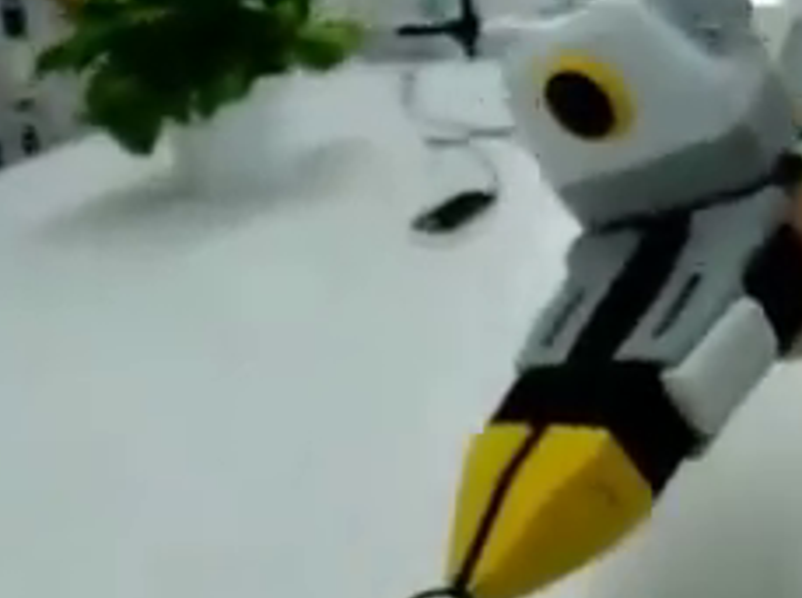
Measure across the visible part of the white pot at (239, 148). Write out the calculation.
True span: about 13.9 cm
Edge pixels: (184, 177), (292, 119)
Span in pixels = sqrt((292 - 184)^2 + (177 - 119)^2) = 123 px
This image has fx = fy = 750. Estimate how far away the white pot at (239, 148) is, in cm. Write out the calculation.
Distance from the camera = focal length * true span / span in pixels = 750 * 13.9 / 123 = 84.8 cm
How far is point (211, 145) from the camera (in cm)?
78.4
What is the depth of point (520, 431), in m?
0.19
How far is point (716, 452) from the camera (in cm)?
34.1
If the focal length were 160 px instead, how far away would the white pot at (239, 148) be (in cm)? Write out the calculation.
Distance from the camera = focal length * true span / span in pixels = 160 * 13.9 / 123 = 18.1 cm
